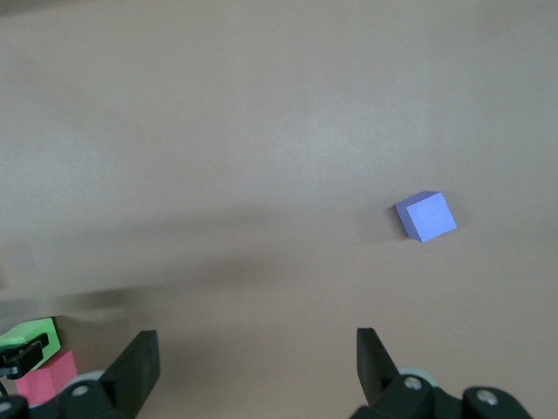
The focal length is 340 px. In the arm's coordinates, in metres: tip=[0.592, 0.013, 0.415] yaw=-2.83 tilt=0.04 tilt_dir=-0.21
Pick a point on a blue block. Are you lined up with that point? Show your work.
Blue block: pixel (425, 214)
Going straight down, the gripper lands at: (282, 223)
Error right in the picture ≈ 0.219 m
Error up in the picture ≈ 0.019 m
Picture right, in the arm's axes = (cos(yaw), sin(yaw)) = (cos(-2.83), sin(-2.83)) = (-0.952, -0.307)
Picture up, in the arm's axes = (-sin(yaw), cos(yaw)) = (0.307, -0.952)
Move = error right × picture right + error up × picture up = 0.219 × (-0.952, -0.307) + 0.019 × (0.307, -0.952) = (-0.203, -0.085) m
Goal = tip + move = (0.592, 0.013) + (-0.203, -0.085) = (0.389, -0.072) m
Distance to move = √((-0.203)² + (-0.085)²) = 0.220 m
Lined up (within 0.02 m)? 0.220 ≥ 0.02, so no
